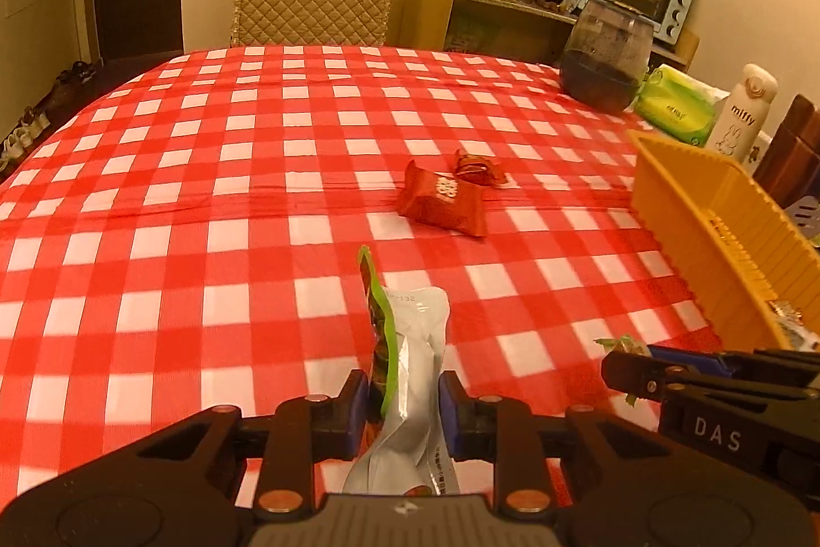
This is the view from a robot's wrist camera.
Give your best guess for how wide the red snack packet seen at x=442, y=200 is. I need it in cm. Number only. 3.5
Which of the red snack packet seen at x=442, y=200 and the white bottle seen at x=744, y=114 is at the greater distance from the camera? white bottle
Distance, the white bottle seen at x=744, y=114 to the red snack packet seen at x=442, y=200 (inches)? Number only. 19.8
